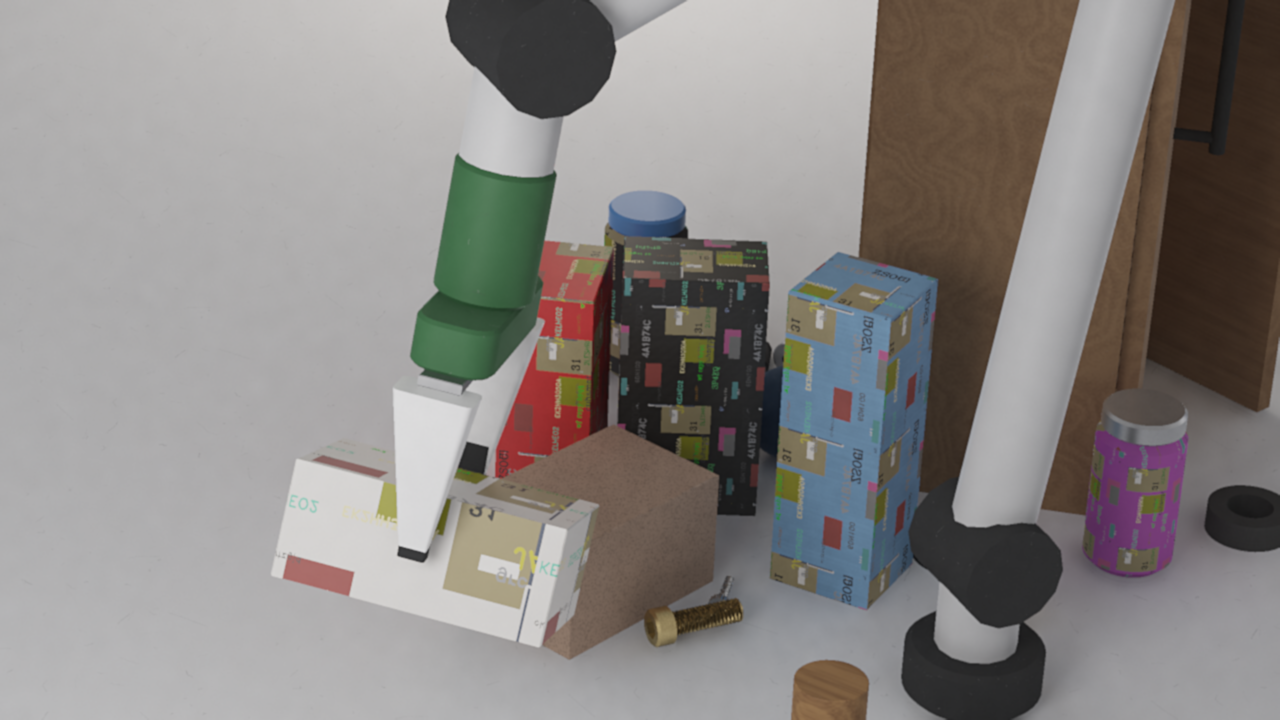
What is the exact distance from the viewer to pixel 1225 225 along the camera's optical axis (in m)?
2.23

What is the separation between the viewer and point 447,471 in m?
1.62

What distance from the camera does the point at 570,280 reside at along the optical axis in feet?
6.71

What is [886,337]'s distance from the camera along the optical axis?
191.5 cm

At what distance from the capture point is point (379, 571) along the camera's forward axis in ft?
5.47

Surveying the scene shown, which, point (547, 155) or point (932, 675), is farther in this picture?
point (932, 675)

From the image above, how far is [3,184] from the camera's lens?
2538 millimetres

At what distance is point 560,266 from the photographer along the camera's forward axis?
2.06 metres

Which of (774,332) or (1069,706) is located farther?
(774,332)

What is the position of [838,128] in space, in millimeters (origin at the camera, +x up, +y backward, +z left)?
(202, -2703, -173)

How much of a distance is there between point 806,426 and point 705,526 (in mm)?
96

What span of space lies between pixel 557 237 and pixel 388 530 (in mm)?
847

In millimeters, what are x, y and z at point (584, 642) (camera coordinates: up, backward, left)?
(-178, -1948, 35)

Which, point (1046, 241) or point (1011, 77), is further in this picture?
point (1011, 77)

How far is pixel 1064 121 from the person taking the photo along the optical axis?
175.8 centimetres

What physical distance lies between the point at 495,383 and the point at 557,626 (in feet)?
0.47

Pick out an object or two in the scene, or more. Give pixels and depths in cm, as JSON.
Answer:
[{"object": "bolt", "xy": [689, 620], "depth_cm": 196.1}]

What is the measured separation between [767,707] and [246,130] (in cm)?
94.9
